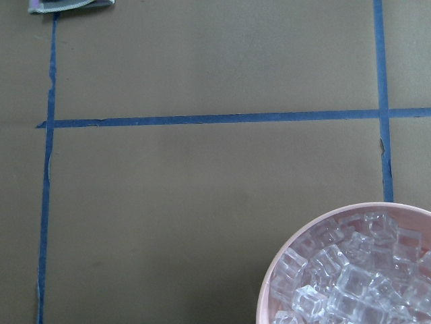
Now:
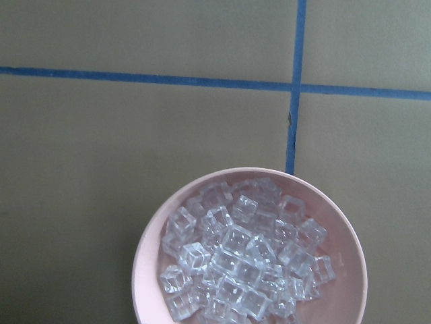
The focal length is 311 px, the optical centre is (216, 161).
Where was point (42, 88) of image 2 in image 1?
[128, 137]
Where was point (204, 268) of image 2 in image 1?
[321, 313]
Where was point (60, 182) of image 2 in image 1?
[151, 228]
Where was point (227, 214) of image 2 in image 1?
[339, 253]
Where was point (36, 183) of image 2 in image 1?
[128, 231]
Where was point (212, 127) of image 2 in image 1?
[300, 161]
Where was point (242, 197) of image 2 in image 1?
[356, 234]
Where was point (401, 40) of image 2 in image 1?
out of view
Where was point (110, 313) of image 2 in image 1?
out of view
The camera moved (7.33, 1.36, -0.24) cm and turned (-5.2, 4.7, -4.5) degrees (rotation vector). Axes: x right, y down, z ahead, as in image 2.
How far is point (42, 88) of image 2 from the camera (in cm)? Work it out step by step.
In image 1: (128, 137)
Lens distortion: small
Without the rotation = (128, 137) rotated by (5.2, -4.7, 4.5) degrees = (102, 99)
Parallax in x = 102 - 42 = 60 px
Pixels from centre = 102 - 216 = -114 px
Depth = (focal length * move right - pixels from centre * move ahead) / parallax = (311 * 7.33 - (-114) * (-0.24)) / 60 = (2279.63 - 27.36) / 60 = 2252.27 / 60 = 37.5 cm
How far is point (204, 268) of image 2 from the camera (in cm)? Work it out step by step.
In image 1: (321, 313)
Lens distortion: small
Without the rotation = (321, 313) rotated by (5.2, -4.7, 4.5) degrees = (279, 283)
Parallax in x = 279 - 204 = 75 px
Pixels from centre = 279 - 216 = 63 px
Depth = (focal length * move right - pixels from centre * move ahead) / parallax = (311 * 7.33 - 63 * (-0.24)) / 75 = (2279.63 - (-15.12)) / 75 = 2294.75 / 75 = 30.6 cm
